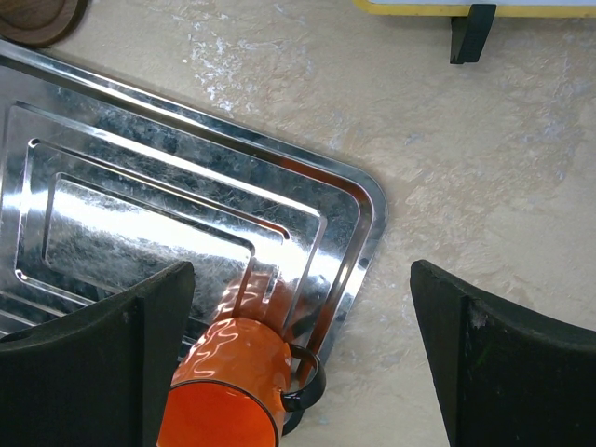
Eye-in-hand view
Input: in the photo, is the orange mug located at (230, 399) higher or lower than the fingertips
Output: lower
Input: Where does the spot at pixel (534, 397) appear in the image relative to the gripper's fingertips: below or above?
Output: below
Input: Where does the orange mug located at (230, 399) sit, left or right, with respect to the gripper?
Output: left
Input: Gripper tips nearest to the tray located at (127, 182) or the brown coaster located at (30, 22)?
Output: the tray
